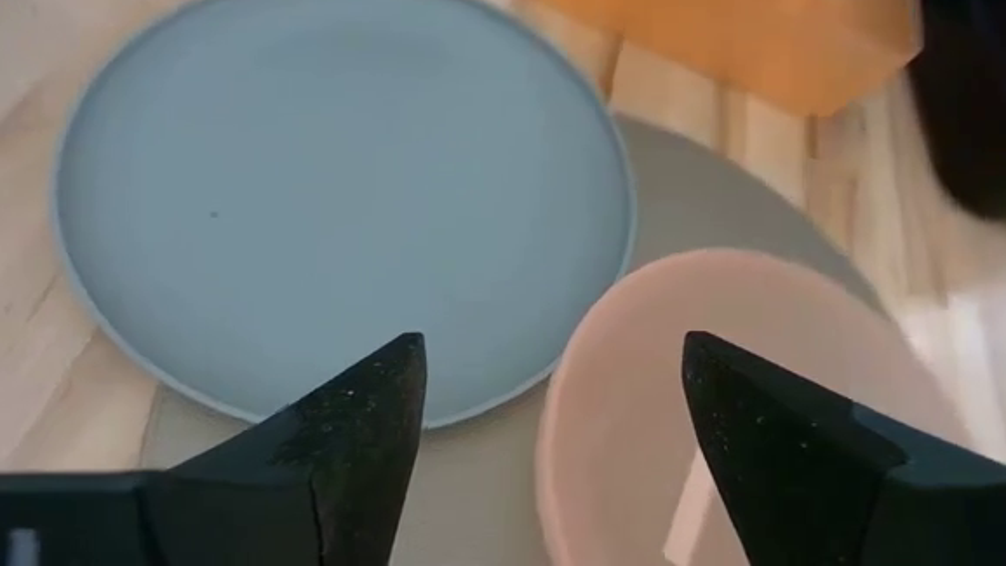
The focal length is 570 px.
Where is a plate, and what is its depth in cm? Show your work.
Position in the image: (343, 175)
Opposite edges: (54, 189), (632, 206)
Apparent span = sqrt((632 - 54)^2 + (206 - 189)^2) = 578 px
True span: about 26.5 cm
Depth = focal length * true span / apparent span = 570 * 26.5 / 578 = 26.1 cm
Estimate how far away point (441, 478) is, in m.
0.22
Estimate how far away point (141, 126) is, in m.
0.26
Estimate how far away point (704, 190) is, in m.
0.33
